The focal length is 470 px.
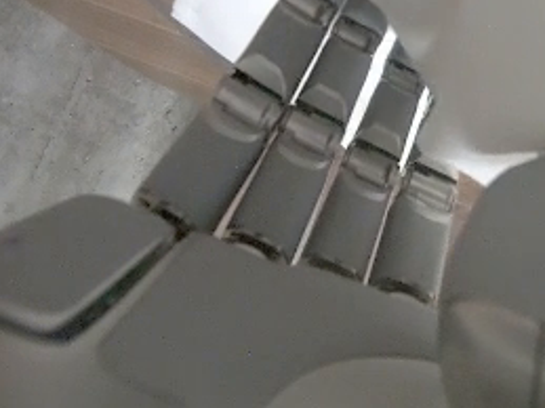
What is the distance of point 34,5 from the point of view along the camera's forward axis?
50.0 cm

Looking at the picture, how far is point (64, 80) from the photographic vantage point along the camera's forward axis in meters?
0.580

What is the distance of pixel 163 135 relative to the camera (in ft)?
2.614

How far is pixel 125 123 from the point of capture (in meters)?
0.703

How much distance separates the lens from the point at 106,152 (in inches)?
27.44

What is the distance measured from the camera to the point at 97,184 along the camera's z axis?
710 millimetres

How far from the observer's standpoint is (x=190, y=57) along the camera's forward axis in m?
0.416

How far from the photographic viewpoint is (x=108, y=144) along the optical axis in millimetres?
693
